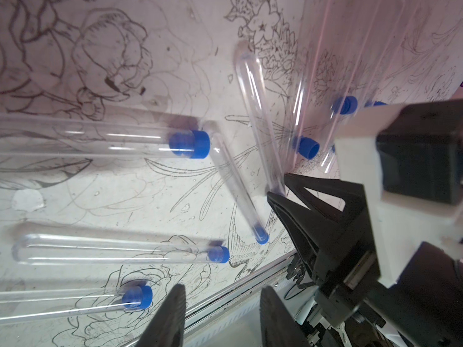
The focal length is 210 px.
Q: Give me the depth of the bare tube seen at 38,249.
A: approx. 110 mm
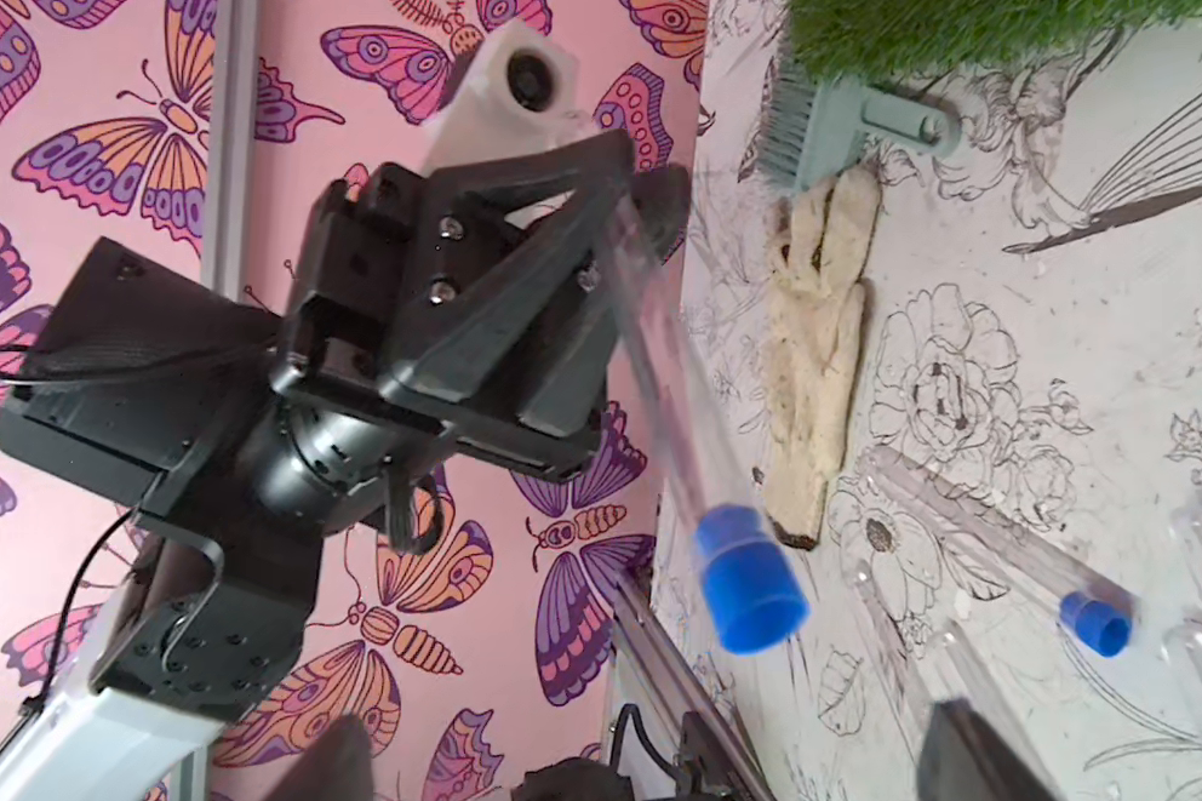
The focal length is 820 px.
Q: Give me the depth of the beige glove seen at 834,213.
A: approx. 467 mm
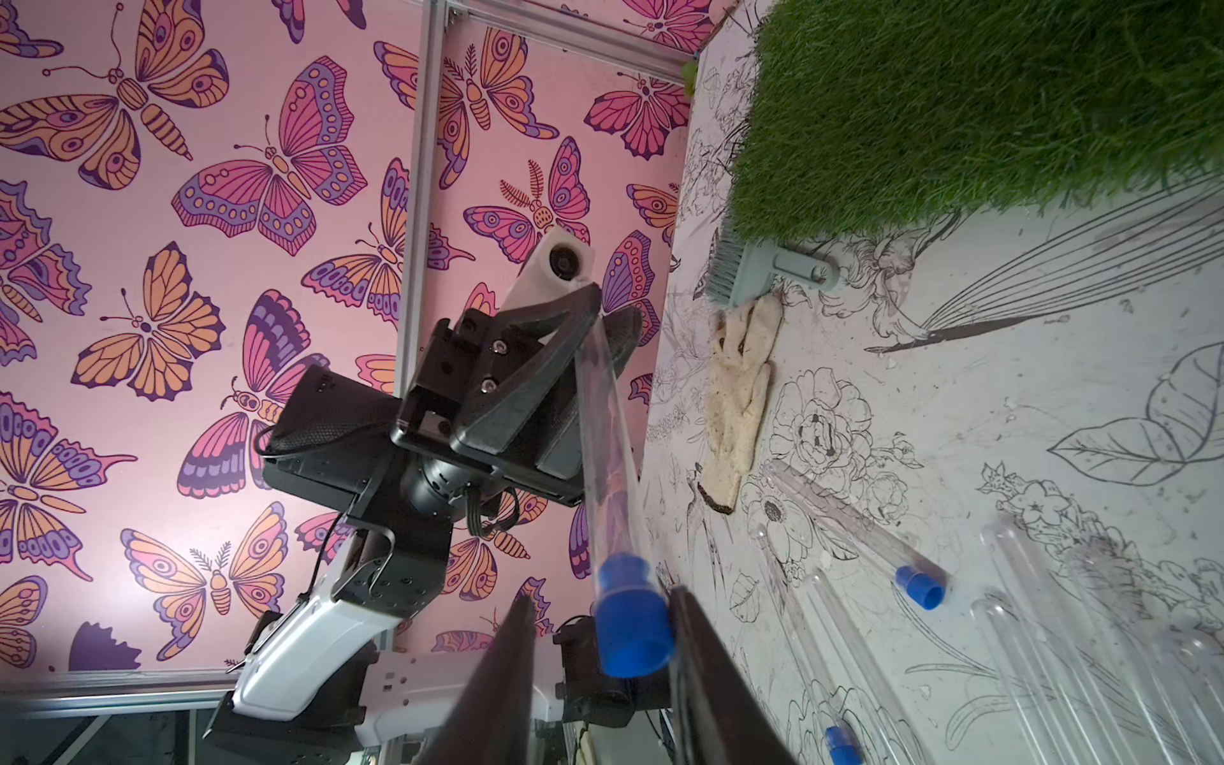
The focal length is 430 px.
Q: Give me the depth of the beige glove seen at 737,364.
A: approx. 444 mm
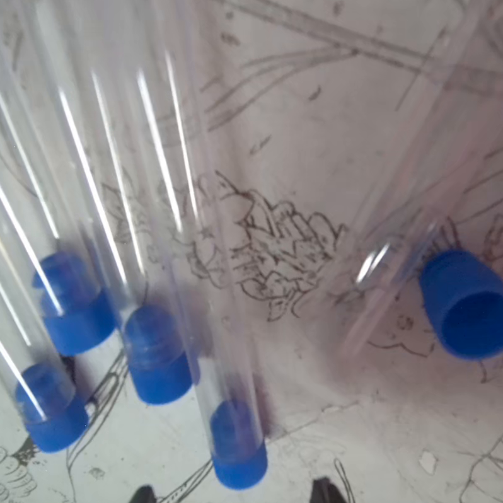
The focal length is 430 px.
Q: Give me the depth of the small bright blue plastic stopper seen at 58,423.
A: approx. 115 mm
